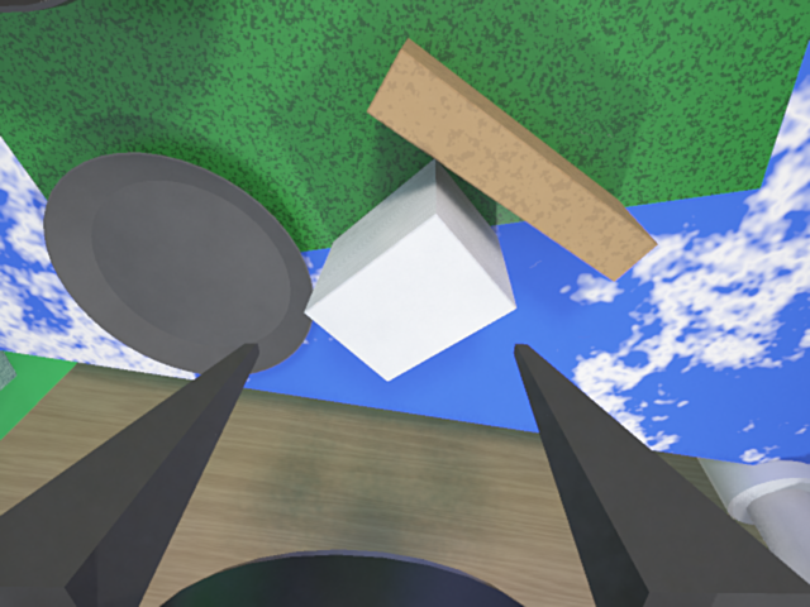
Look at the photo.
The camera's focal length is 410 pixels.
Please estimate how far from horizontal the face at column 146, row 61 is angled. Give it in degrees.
0°
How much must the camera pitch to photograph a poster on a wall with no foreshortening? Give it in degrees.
53°
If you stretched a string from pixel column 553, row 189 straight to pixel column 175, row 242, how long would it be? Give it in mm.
254 millimetres
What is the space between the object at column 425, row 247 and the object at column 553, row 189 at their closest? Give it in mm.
14 millimetres
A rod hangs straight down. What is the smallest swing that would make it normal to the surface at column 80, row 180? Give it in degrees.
35°
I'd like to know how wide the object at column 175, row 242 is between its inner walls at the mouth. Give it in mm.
187 millimetres
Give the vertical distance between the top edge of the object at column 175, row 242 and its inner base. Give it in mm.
14 millimetres
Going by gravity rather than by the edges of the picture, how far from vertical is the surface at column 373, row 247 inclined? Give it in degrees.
0°
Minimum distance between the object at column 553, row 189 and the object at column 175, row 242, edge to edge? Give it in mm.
98 millimetres
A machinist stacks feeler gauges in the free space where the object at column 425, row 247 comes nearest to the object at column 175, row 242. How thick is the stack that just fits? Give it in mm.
19 millimetres
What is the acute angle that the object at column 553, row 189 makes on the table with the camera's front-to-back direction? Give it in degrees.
62°
